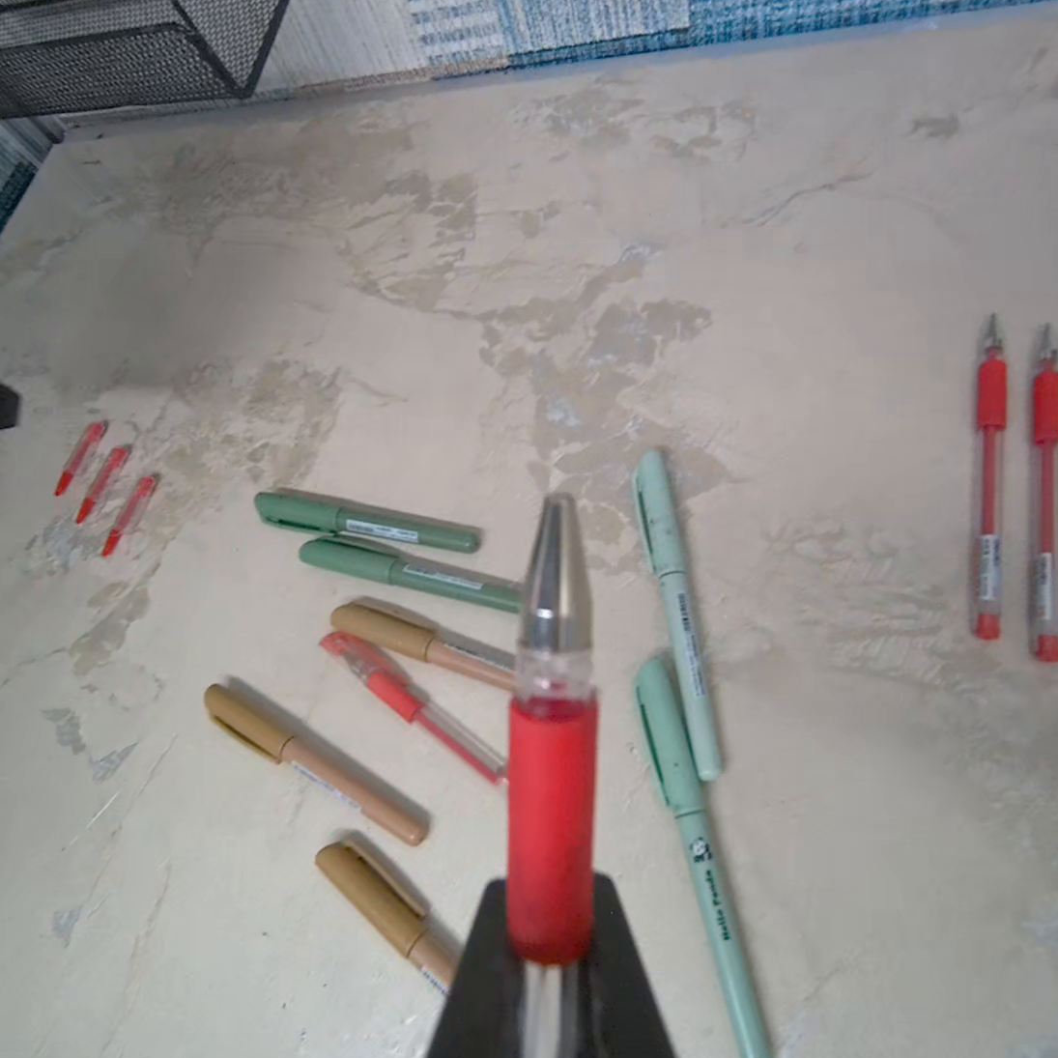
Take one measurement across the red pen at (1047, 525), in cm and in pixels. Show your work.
Physical span ≈ 14.1 cm
Edges: (1046, 661), (1049, 326)
Span in the image = √((1049 − 1046)² + (661 − 326)²) = 335 px
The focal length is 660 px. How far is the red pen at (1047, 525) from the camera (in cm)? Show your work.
Depth = focal length × physical span / span in the image = 660 × 14.1 / 335 = 27.8 cm
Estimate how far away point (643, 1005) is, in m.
0.070
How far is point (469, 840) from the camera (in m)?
0.280
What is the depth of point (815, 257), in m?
0.332
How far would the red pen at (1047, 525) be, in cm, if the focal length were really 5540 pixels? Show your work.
Depth = focal length × physical span / span in the image = 5540 × 14.1 / 335 = 233.2 cm
